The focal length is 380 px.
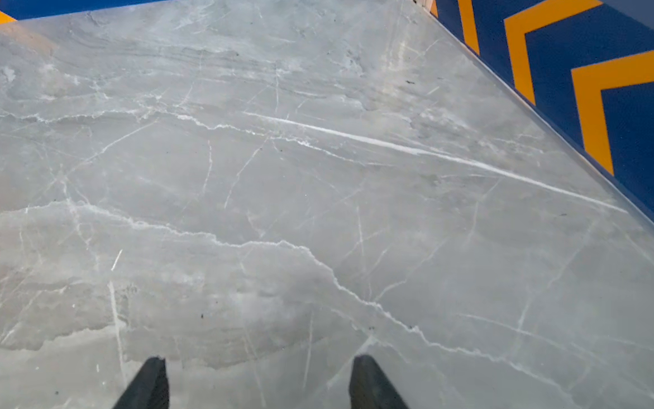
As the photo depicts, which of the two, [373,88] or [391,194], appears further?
[373,88]

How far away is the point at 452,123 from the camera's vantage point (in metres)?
0.27

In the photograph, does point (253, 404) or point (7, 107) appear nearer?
point (253, 404)

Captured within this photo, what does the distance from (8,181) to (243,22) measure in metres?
0.24

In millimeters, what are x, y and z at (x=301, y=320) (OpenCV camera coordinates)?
(-14, 49, 181)

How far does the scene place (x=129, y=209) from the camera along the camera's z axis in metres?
0.21

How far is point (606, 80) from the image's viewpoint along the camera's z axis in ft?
1.00

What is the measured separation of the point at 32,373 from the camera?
153 millimetres

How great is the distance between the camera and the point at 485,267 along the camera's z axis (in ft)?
0.68

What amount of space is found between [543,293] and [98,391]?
8.10 inches

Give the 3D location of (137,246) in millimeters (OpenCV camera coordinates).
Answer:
(-103, 21, 193)

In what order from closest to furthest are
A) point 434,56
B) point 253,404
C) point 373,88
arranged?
point 253,404
point 373,88
point 434,56

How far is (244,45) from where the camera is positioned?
0.32 meters

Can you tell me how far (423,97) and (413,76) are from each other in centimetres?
2.5

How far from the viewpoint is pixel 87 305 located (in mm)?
172

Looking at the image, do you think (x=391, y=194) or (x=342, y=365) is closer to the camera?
(x=342, y=365)

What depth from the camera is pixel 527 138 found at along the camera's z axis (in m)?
0.27

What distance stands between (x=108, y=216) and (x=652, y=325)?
0.27 m

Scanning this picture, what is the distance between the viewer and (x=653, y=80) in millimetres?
279

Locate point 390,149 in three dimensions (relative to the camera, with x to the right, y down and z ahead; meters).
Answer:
(0.039, -0.035, 0.253)

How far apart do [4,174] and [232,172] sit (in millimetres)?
148

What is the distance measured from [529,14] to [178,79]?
0.31 m

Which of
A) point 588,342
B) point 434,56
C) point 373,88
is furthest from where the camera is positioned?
point 434,56
